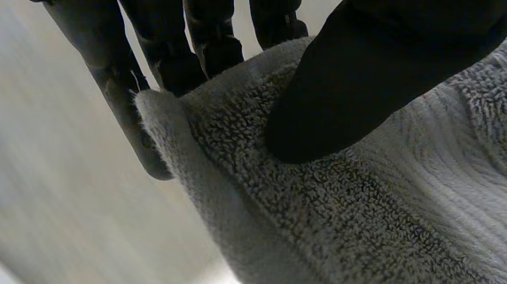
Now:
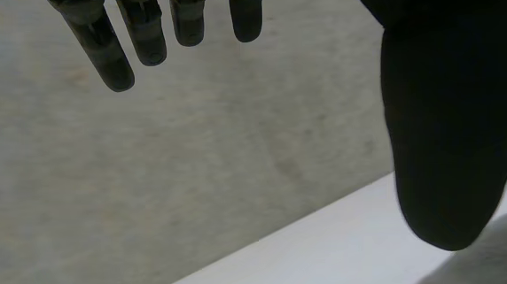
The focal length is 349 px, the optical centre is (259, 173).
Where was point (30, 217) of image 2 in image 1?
[86, 198]
